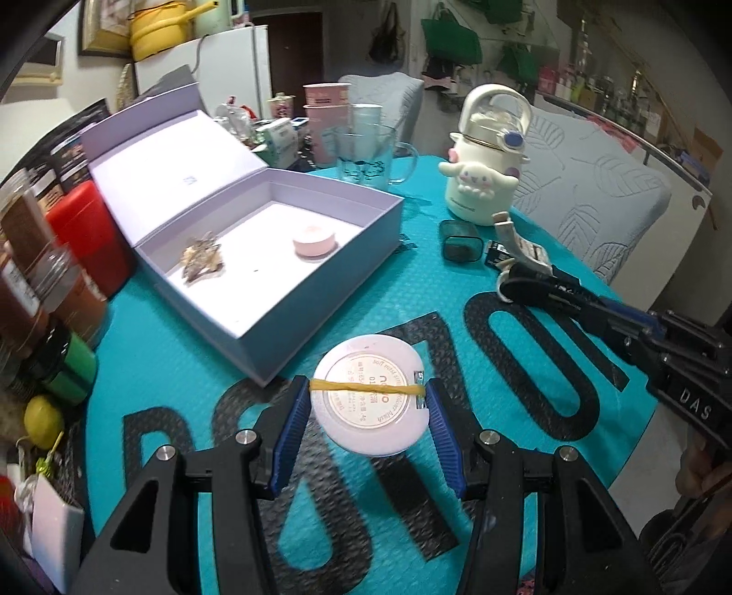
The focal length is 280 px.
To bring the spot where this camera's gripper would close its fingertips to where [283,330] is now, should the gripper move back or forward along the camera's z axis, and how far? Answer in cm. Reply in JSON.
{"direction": "forward", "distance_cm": 6.4}

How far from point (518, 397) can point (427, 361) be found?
0.081 m

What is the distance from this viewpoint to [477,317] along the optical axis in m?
0.247

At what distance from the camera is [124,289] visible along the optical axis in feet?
0.898

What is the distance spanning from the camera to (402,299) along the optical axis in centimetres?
26.1

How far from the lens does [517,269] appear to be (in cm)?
15.2

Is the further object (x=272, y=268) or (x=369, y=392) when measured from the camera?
(x=272, y=268)

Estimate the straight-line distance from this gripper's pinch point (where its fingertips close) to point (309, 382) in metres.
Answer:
0.028

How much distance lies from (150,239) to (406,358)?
312 millimetres

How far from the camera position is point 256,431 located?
7.9cm

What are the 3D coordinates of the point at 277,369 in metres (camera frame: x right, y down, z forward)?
(-0.066, 0.045, 0.205)

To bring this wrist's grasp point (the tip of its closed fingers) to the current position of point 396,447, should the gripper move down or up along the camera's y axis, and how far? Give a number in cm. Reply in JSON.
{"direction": "down", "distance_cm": 2.1}

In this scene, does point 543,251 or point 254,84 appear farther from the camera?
point 254,84

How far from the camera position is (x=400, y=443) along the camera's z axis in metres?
0.104

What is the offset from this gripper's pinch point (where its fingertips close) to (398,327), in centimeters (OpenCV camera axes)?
(2.9, -2.0, 10.8)

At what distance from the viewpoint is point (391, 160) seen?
343 millimetres

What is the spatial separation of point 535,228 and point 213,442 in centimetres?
47.3

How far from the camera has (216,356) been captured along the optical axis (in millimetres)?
216

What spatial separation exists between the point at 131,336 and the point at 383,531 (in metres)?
0.298

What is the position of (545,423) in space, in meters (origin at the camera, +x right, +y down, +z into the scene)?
(0.142, 0.089, 0.174)

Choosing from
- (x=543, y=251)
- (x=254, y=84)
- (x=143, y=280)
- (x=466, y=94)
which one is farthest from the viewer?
(x=466, y=94)

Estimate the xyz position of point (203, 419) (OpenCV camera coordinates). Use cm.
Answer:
(-12.3, 8.4, 17.7)

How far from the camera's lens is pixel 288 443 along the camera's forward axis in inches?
3.21

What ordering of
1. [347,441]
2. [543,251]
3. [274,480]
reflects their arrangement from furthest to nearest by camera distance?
[543,251] → [347,441] → [274,480]

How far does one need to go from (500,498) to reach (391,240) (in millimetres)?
271

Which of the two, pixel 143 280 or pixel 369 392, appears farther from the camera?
pixel 143 280

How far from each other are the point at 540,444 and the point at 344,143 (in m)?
0.380
